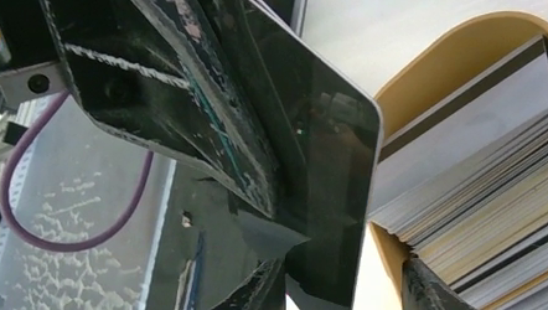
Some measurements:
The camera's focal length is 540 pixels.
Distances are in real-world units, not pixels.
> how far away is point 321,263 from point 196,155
2 in
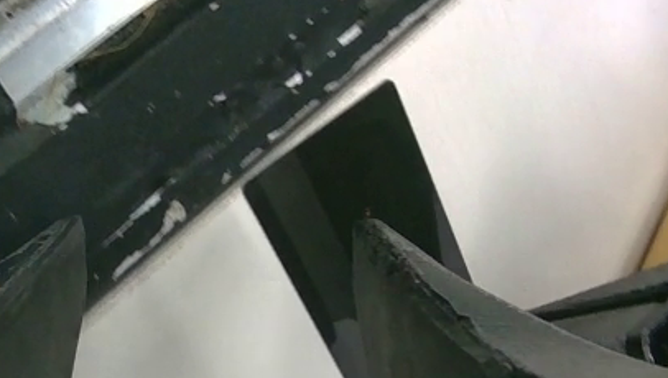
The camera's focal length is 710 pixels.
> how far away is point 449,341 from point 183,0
4 in
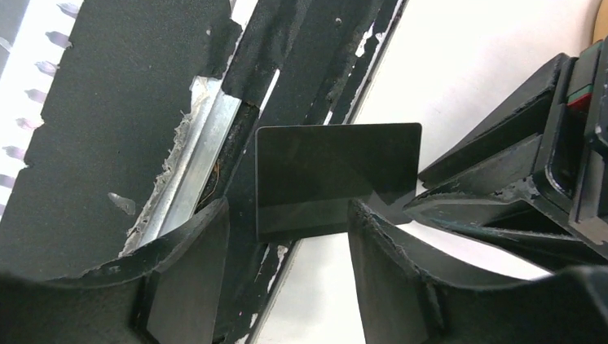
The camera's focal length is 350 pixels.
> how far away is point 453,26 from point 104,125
6 in
